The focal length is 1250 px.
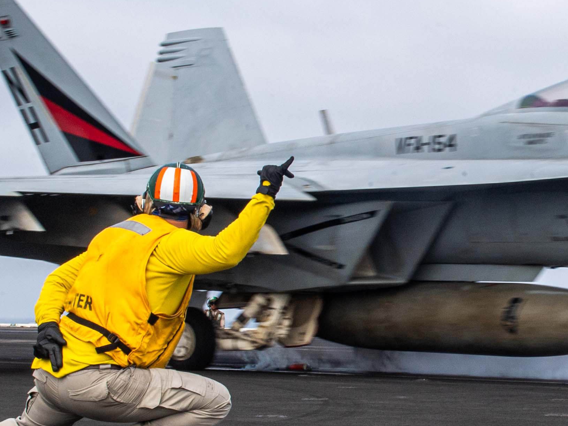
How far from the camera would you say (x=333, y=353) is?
21596mm

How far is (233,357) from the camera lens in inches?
848

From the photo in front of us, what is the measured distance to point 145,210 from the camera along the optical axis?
18.2 ft

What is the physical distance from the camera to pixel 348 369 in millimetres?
17258

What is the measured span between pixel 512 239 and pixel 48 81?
8676 millimetres

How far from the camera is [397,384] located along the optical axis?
13.5 m

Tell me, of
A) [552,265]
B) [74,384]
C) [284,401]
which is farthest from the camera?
[552,265]

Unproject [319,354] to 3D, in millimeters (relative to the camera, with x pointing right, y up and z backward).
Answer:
(620, -2392, -21467)

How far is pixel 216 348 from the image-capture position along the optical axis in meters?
17.0

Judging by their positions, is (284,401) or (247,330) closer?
(284,401)

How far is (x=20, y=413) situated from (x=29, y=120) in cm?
1086

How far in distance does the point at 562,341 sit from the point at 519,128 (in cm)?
248

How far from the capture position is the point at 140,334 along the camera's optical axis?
17.6ft

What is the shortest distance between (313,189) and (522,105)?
2.63 meters

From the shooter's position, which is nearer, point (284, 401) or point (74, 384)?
point (74, 384)

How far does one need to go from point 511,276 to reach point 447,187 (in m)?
1.49

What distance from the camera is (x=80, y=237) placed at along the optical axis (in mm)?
16220

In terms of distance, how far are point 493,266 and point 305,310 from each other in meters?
2.66

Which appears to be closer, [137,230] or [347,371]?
[137,230]

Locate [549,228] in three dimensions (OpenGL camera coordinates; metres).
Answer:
(2.94, -0.17, -13.77)

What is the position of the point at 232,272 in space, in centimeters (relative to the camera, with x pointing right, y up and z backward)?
(-60, -73, -1571)

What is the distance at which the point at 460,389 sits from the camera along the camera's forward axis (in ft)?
41.2

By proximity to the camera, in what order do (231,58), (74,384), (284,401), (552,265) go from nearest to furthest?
1. (74,384)
2. (284,401)
3. (552,265)
4. (231,58)
